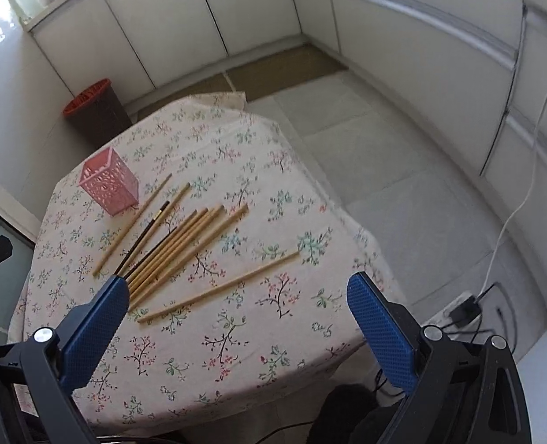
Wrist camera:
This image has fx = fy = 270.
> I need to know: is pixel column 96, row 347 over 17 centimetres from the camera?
no
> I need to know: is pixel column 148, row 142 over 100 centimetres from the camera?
no
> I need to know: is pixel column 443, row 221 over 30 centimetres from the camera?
yes
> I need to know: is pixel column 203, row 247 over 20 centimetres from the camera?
yes
